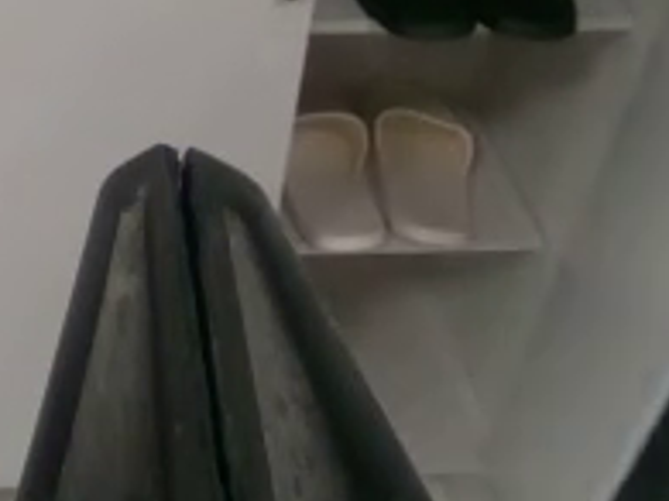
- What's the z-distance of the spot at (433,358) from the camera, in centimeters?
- Approximately 124.1 cm
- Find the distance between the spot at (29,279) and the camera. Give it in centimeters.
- Approximately 86.1 cm
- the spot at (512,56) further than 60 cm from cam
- Yes
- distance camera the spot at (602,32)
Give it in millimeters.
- Approximately 916 mm
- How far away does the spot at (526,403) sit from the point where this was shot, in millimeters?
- Approximately 1105 mm
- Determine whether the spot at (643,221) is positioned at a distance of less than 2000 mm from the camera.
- Yes
